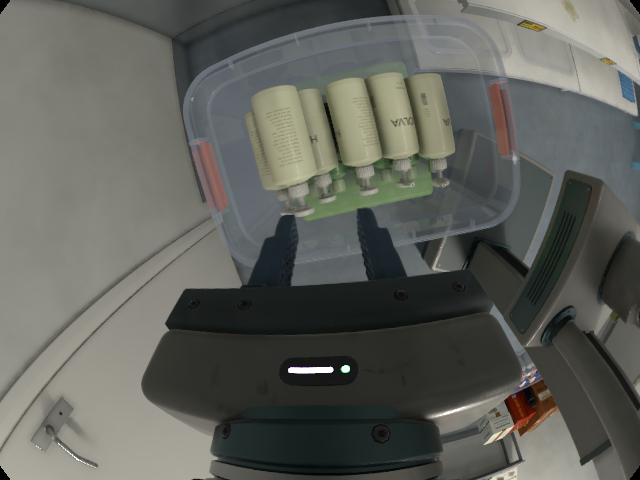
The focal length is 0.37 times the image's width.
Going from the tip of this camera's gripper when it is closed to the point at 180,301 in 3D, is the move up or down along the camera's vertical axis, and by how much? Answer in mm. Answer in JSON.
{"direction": "down", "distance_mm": 35}

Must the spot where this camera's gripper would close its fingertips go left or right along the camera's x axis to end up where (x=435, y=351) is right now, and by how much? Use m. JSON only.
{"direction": "right", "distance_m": 0.024}

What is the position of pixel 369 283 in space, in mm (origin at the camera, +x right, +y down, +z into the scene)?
(16, 14, 76)

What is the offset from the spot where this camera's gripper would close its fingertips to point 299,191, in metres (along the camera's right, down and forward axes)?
(-0.034, -0.057, 0.165)

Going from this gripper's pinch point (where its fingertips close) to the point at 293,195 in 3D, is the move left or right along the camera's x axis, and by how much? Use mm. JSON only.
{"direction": "left", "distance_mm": 43}

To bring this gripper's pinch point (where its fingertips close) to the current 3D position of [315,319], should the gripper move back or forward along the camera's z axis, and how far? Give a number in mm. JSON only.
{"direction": "back", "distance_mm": 98}

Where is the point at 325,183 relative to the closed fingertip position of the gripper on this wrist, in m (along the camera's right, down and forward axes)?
(0.004, -0.081, 0.214)

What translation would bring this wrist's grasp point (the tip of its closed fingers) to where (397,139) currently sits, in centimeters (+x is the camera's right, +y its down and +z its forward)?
(11.2, -14.0, 15.6)

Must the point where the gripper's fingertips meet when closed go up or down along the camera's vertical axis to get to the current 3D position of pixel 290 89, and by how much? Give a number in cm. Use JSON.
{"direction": "up", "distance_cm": 18.9}

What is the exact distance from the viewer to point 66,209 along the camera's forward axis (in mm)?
307

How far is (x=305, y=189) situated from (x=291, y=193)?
21 millimetres

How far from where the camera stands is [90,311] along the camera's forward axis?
33.8 centimetres

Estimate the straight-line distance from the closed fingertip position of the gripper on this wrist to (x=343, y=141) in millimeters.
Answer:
222

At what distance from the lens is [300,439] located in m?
0.03

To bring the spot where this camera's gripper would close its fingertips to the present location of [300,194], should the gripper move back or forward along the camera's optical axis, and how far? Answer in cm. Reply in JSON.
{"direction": "forward", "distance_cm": 16.7}

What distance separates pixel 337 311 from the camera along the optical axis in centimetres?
6.7

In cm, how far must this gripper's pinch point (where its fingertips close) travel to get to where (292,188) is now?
18.1

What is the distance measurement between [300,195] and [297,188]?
0.036 feet

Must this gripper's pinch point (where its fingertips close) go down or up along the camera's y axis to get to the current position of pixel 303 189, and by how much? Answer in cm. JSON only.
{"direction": "up", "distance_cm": 6.0}

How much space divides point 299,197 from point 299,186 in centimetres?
1.8
